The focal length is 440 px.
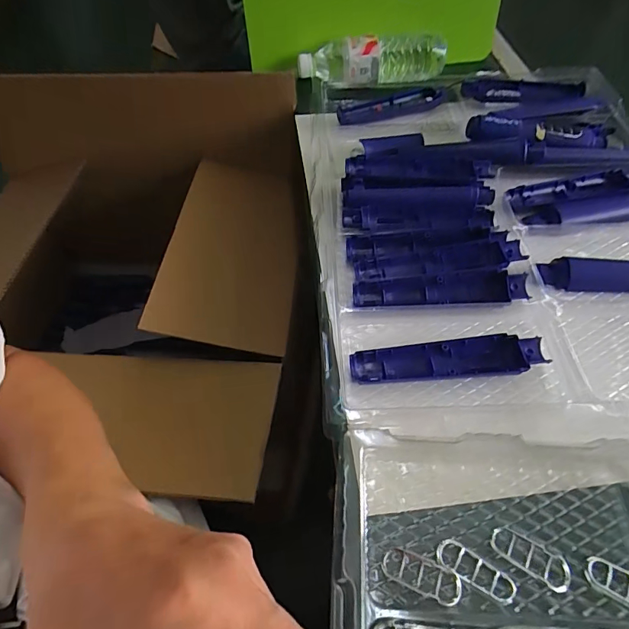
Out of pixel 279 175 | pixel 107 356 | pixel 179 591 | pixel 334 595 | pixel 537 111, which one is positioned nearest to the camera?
pixel 179 591

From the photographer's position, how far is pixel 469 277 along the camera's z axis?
1.445 ft

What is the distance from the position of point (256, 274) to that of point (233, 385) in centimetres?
48.7

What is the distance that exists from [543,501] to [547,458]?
0.03m

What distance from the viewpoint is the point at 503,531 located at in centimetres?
31.6

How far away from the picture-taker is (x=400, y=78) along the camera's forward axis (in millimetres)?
736

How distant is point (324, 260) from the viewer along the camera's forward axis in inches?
18.65

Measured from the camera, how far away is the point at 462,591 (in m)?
0.30

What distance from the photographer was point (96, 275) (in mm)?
1001

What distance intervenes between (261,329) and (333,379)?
27.63 inches

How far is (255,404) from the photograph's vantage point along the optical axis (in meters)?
0.53

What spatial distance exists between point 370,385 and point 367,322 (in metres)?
0.07

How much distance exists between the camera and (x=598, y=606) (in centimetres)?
29.0

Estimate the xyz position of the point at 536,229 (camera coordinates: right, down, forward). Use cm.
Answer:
(24.8, -9.5, 49.3)

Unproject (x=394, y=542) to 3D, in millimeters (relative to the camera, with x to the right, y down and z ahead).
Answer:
(57, 163, 315)

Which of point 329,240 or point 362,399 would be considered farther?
point 329,240

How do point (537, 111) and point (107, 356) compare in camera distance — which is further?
point (537, 111)

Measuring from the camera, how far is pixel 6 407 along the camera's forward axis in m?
0.32

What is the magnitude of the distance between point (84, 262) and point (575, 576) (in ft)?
3.40

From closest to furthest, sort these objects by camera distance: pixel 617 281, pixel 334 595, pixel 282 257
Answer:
pixel 334 595
pixel 617 281
pixel 282 257

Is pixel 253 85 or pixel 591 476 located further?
pixel 253 85

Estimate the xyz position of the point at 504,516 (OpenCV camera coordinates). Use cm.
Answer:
(14.0, 14.9, 32.5)

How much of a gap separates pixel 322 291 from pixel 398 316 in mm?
81
